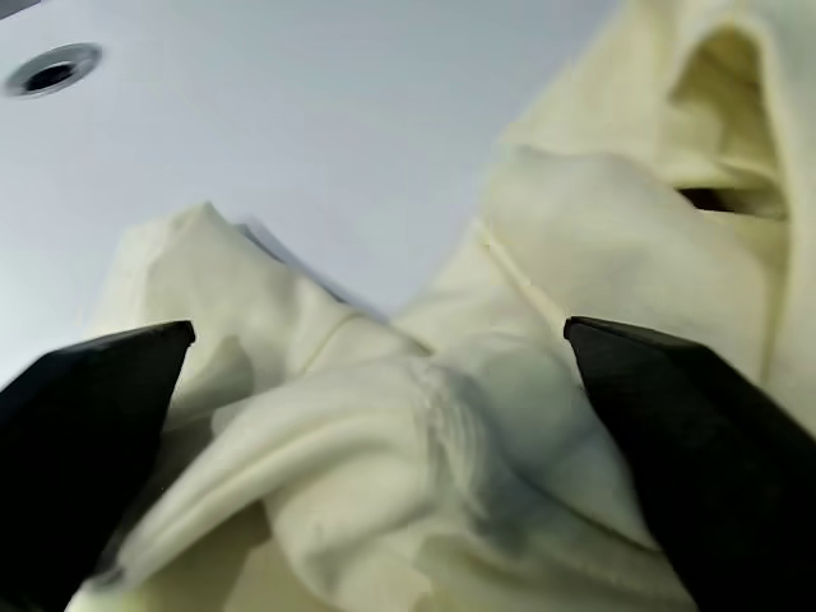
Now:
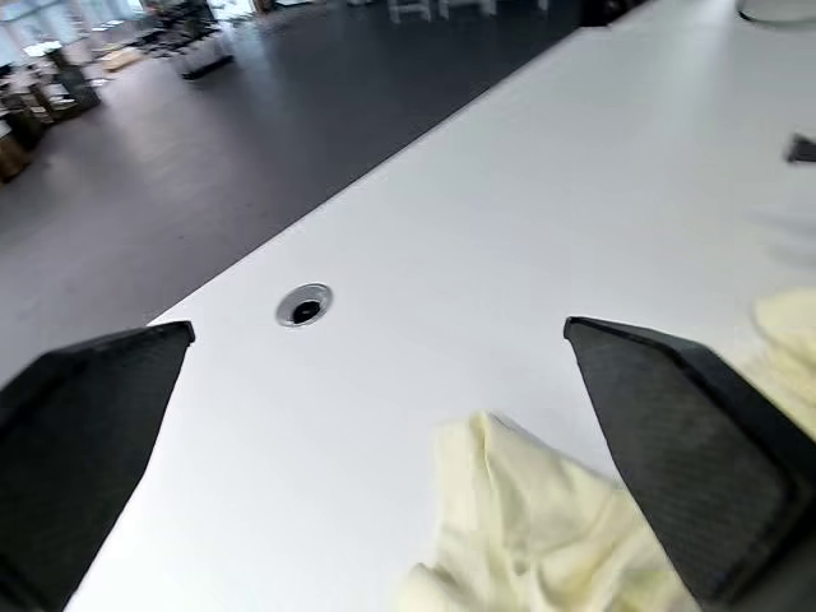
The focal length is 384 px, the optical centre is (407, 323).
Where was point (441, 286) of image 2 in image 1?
[260, 52]
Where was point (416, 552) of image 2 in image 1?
hidden
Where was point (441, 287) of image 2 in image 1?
[259, 53]
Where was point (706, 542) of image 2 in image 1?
on the gripper
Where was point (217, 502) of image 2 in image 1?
out of view
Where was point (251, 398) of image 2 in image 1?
out of view
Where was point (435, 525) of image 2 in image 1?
hidden
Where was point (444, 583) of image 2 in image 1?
hidden
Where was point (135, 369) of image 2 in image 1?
on the gripper
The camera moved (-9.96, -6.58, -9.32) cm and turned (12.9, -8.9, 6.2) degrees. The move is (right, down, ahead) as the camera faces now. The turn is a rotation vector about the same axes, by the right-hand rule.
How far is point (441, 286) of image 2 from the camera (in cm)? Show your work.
In image 1: (260, 52)
Lens distortion: small
Without the rotation = (260, 52) rotated by (-12.9, 8.9, -6.2) degrees = (318, 185)
Parallax in x = 318 - 441 = -123 px
Pixels from centre = 318 - 407 = -89 px
Depth = (focal length * move right - pixels from centre * move ahead) / parallax = (384 * (-9.96) - (-89) * (-9.32)) / (-123) = (-3824.64 - 829.48) / (-123) = -4654.12 / (-123) = 37.8 cm
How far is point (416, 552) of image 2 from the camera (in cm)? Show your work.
In image 1: hidden, so can't triangulate
Depth by eye ~ 22.3 cm
